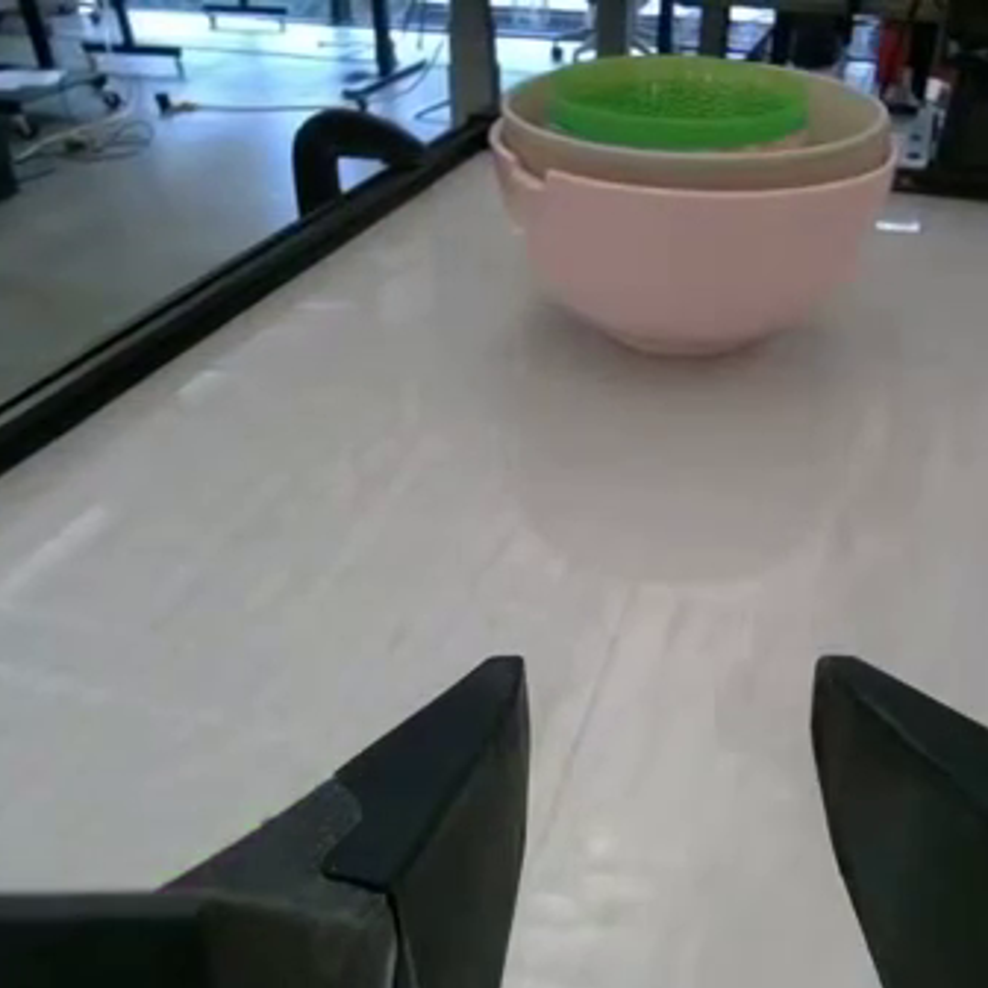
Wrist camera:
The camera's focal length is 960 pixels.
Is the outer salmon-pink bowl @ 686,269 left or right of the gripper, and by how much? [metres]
0.032 metres to the right

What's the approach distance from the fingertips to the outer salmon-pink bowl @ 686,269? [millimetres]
Roughly 310 millimetres

